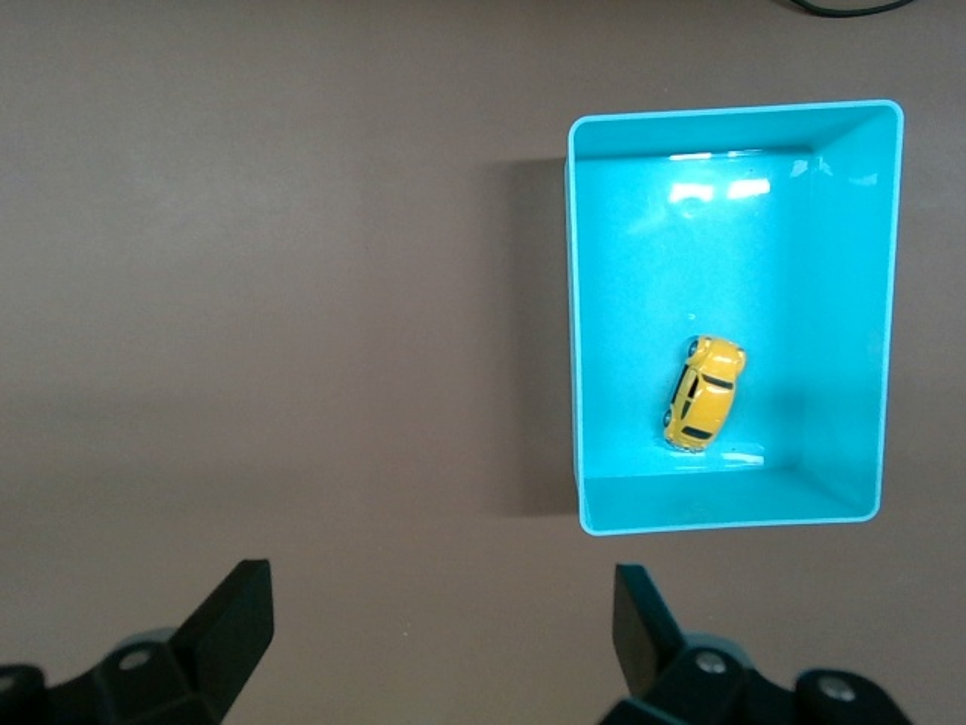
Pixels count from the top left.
Please give distance of the yellow beetle car at pixel 696,416 from the turquoise bin at pixel 740,225.
A. 0.692 m
B. 0.179 m
C. 0.441 m
D. 0.280 m
B. 0.179 m
Measure the width of the yellow beetle car at pixel 696,416 from the image.
A. 0.096 m
B. 0.049 m
B. 0.049 m
